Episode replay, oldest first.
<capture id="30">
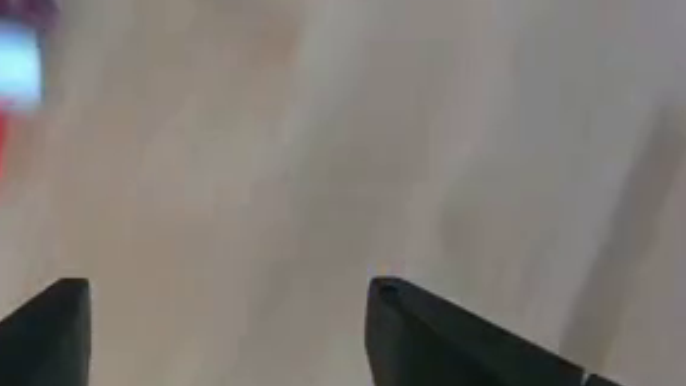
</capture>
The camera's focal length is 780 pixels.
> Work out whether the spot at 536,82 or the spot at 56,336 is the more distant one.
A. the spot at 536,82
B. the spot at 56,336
A
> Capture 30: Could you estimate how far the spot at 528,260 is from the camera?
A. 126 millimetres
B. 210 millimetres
B
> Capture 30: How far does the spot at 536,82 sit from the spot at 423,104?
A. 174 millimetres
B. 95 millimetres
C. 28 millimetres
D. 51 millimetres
C
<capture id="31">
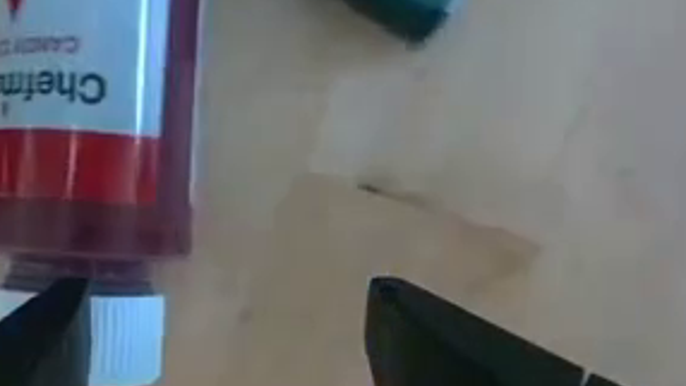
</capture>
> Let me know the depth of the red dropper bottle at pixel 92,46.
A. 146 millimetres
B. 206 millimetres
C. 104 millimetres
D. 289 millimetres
C
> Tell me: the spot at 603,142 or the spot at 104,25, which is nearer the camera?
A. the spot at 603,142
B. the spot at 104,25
B
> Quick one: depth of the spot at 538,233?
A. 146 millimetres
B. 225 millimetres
A
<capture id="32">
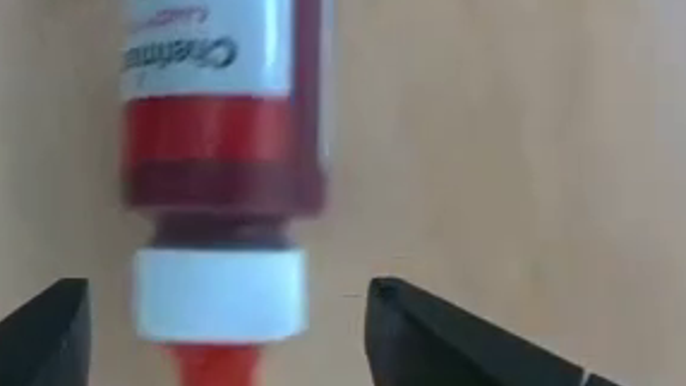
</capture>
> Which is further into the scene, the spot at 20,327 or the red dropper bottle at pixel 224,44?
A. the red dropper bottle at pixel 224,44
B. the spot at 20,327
A
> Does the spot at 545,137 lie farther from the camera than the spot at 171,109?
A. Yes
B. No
A
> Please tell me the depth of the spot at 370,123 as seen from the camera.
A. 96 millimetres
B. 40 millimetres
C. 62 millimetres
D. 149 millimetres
D
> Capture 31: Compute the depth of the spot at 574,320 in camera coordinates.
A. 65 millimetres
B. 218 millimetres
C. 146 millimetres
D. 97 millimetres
C
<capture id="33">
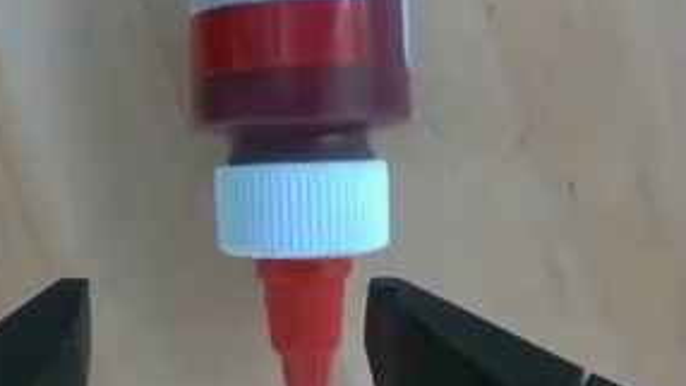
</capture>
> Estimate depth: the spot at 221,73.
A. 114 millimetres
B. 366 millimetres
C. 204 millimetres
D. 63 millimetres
A
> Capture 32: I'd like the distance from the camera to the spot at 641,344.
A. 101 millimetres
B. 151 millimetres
B
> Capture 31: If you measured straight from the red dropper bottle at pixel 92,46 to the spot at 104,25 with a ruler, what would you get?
3 millimetres
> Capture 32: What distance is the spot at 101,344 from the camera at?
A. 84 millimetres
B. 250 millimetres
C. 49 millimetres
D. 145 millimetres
D
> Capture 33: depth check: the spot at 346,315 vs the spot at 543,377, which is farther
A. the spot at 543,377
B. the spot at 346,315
B
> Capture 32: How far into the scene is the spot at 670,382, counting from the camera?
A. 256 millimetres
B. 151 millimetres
B
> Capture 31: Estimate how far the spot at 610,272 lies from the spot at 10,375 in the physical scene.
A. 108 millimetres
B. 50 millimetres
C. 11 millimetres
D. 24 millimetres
A
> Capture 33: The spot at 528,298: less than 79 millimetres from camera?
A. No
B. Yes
A
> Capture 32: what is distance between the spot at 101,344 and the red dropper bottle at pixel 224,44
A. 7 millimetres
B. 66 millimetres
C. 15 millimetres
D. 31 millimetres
B
